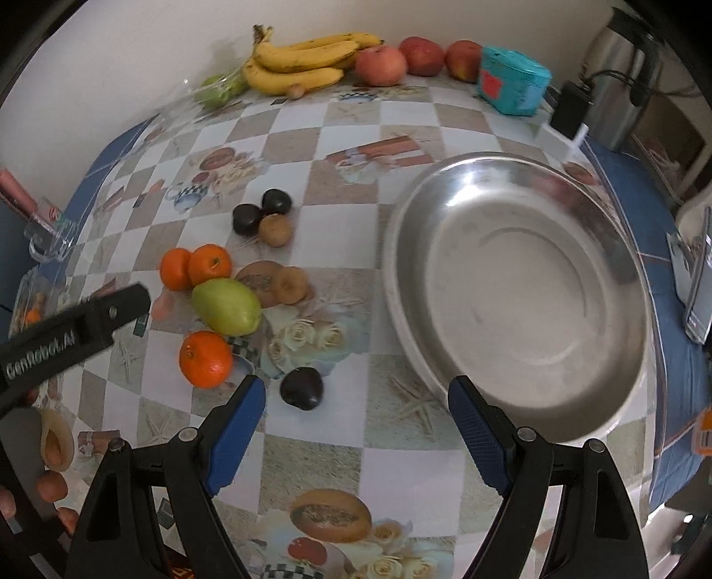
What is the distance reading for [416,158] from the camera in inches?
9.07

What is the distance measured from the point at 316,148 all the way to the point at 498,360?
257 millimetres

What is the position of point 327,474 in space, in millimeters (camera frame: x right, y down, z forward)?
(-17, 106, 150)

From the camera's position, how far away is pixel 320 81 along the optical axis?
0.931ft

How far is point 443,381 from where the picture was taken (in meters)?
0.139

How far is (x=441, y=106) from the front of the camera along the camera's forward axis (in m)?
0.261

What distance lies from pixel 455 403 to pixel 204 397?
0.173 meters

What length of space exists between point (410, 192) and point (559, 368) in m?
0.168

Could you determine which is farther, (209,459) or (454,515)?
(454,515)

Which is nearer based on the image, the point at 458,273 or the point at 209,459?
the point at 209,459

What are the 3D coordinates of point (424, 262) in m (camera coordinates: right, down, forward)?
(0.050, -0.032, 0.189)

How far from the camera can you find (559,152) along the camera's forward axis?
0.215 meters

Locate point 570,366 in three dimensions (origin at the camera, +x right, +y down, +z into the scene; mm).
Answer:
(161, 45, 153)

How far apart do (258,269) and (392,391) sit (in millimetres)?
136

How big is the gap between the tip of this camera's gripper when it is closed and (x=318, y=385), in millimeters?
36

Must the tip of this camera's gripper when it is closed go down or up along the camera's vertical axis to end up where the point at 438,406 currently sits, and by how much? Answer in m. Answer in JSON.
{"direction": "down", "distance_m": 0.027}

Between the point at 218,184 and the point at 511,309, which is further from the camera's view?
the point at 218,184

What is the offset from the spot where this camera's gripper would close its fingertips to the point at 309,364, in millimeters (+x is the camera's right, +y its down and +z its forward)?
(-31, 2, 48)

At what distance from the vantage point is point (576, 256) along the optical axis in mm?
180

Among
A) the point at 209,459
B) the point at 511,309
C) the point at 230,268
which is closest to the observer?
the point at 209,459

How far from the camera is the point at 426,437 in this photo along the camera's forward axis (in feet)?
0.502

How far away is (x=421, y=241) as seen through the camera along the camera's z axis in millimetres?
188

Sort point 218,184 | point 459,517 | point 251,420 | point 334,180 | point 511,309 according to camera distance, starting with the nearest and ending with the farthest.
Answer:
point 251,420, point 459,517, point 511,309, point 334,180, point 218,184

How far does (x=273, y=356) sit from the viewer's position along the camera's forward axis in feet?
0.596

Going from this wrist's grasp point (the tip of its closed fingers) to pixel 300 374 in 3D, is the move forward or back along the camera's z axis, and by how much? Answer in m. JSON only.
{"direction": "forward", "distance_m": 0.029}

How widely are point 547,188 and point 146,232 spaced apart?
42.6 cm

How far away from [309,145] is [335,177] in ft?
0.208
